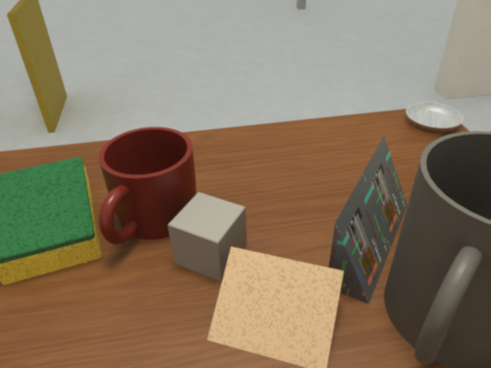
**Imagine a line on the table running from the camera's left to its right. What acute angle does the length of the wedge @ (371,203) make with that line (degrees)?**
about 61°

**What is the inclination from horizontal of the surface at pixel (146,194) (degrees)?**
about 89°

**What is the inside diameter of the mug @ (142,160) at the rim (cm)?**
about 6.4 centimetres

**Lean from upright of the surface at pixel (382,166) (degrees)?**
about 26°

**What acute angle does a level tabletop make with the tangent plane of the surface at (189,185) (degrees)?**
about 89°

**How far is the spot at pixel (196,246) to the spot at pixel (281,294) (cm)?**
about 6.8 centimetres

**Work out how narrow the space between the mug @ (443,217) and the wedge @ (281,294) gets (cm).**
about 3.1 centimetres

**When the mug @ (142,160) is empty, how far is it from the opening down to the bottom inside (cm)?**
about 6.0 centimetres

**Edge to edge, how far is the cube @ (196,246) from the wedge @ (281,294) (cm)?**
about 0.6 centimetres

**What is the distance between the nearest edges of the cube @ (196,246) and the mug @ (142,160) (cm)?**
about 1.0 centimetres

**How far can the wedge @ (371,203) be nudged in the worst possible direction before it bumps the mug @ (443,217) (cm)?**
about 0.6 centimetres

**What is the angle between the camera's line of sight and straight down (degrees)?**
about 52°

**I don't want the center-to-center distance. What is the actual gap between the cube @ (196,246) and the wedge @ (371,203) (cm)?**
about 6.9 centimetres

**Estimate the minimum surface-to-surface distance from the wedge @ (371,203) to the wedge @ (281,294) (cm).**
about 0.9 centimetres

